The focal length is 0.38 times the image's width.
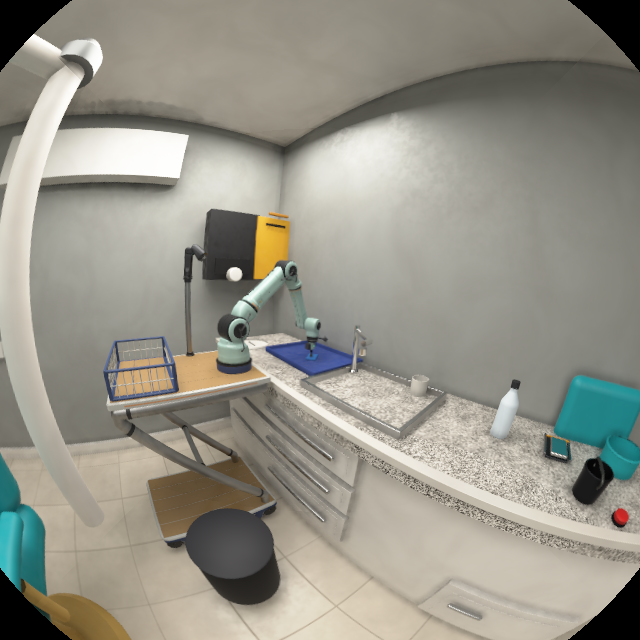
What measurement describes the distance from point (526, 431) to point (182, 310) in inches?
86.43

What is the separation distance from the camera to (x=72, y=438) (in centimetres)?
106.5

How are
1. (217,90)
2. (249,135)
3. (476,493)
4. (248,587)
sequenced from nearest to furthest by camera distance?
(476,493) < (248,587) < (217,90) < (249,135)

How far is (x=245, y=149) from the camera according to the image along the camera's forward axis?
1708 mm

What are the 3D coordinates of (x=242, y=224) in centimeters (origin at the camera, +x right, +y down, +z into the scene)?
(-58.4, -72.0, 168.1)

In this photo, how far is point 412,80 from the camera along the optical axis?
0.883 metres

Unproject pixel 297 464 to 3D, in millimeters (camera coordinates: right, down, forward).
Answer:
(-107, 689, 1022)

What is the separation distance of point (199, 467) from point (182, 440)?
1177 millimetres

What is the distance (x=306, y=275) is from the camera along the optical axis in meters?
1.811

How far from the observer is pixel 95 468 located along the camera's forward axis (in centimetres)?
104.4

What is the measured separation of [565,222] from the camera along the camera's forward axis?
559mm

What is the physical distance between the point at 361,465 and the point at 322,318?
108.4cm

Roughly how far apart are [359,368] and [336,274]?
24.53 inches

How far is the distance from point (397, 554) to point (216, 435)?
1.773 m

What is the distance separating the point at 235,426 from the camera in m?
1.700

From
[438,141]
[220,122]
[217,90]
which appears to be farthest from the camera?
[220,122]

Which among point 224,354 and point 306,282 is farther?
point 306,282

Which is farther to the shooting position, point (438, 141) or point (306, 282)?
point (306, 282)

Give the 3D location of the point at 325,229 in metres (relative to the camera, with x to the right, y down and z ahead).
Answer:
(0.038, -0.629, 1.618)

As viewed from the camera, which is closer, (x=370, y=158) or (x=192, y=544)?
(x=192, y=544)

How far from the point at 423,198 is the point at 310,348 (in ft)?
3.446

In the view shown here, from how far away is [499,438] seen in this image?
25.10 inches

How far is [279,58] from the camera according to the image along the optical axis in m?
0.789
